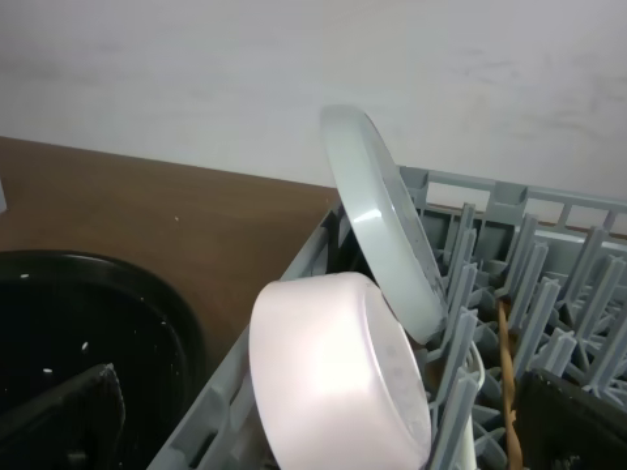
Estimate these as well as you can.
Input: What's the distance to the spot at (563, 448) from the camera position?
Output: Its depth is about 0.08 m.
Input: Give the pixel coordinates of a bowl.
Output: (336, 380)
